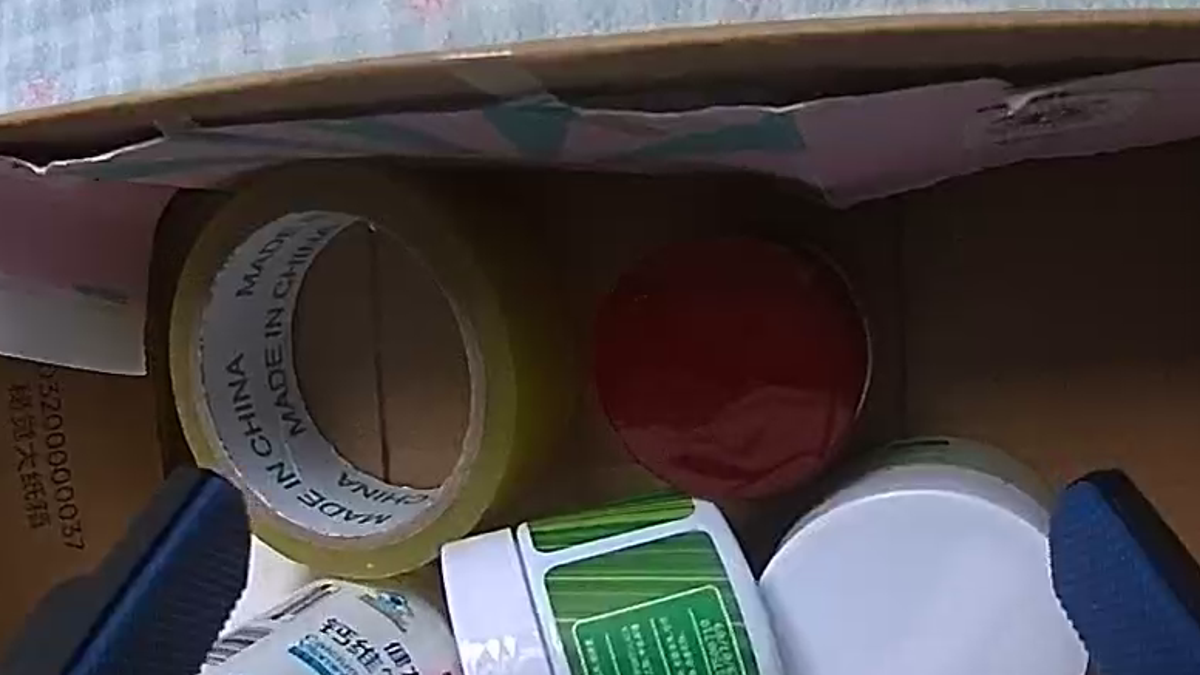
Question: Answer true or false: the white lid is to the left of the jar.
Answer: False.

Question: Imagine walking toward the camera from a point far beyond both objects along its line of sight. Which would you reach first, the tape roll or the white lid?
Answer: The tape roll.

Question: If the right half of the photo were blacked out, could you still see the tape roll?
Answer: Yes.

Question: Rotating the picture 90 degrees counterclockwise, which would sit farther left, the tape roll or the jar?
Answer: The tape roll.

Question: Sliding the jar away from the tape roll? Push it left or right, as the camera sees it?
Answer: Right.

Question: If the white lid were slid sideways to the farther side edge of the photo, which edge would it reach, left or right?
Answer: Left.

